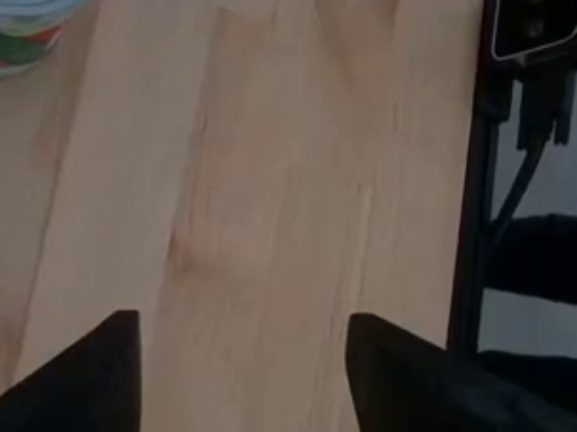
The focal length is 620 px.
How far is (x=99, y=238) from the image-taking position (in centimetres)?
21.8

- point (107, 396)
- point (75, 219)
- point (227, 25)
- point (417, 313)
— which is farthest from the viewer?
point (417, 313)

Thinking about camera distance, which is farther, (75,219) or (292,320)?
(292,320)

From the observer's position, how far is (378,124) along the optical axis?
11.72 inches

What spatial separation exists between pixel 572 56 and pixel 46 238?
249 millimetres

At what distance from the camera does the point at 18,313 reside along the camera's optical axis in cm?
19.9

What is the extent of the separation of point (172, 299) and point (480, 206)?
0.571ft

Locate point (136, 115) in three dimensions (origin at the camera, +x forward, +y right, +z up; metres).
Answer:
(0.230, -0.058, 0.038)

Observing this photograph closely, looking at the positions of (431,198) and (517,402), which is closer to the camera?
(517,402)

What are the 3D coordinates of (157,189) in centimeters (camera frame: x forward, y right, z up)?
(23.2, -5.1, 1.0)

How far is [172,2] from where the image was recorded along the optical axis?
0.244 metres

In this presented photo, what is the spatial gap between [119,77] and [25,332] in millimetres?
100

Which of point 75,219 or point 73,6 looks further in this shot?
point 75,219

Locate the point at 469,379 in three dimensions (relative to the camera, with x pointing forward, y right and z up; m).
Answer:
(0.081, 0.023, -0.021)

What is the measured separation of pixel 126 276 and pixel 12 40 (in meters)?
0.092

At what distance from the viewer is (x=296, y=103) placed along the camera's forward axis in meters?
0.273

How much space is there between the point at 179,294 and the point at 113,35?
10.2cm

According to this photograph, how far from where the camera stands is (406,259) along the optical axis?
0.300 m

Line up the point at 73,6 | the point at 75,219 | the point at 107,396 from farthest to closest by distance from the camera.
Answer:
the point at 75,219 > the point at 73,6 > the point at 107,396

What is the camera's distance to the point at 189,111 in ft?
0.798

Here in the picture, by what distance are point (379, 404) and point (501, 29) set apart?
28.1 centimetres

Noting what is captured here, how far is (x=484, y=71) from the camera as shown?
33.7 cm

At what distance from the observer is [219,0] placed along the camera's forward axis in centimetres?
25.6
